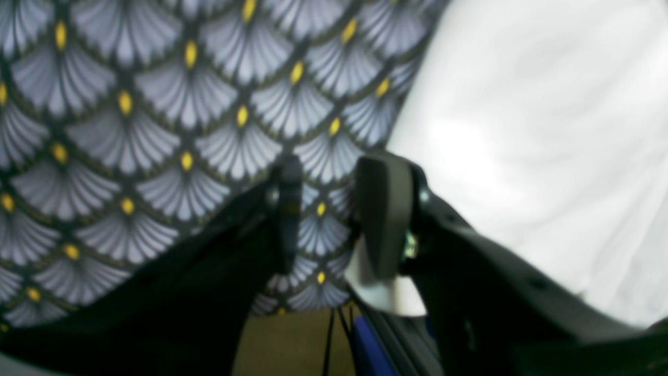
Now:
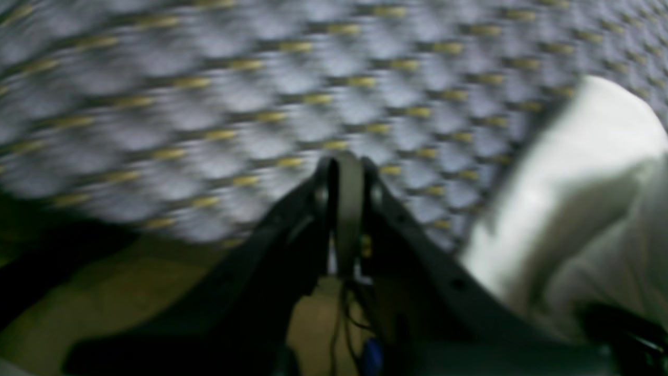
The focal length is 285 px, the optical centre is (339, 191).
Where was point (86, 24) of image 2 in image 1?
out of view
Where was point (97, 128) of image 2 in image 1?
out of view
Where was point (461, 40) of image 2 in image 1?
out of view
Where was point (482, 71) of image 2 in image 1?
out of view
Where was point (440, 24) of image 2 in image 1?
out of view
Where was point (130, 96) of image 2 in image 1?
out of view
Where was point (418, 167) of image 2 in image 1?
[227, 140]
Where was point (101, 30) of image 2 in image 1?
out of view
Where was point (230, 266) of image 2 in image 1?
on the gripper
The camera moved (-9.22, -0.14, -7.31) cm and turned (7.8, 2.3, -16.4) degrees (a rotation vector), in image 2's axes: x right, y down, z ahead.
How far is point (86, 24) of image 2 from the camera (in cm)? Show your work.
In image 1: out of view, so can't triangulate
Depth by eye ≈ 12.3 cm
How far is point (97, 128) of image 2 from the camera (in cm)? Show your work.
In image 1: out of view, so can't triangulate
Depth by eye ≈ 13.6 cm
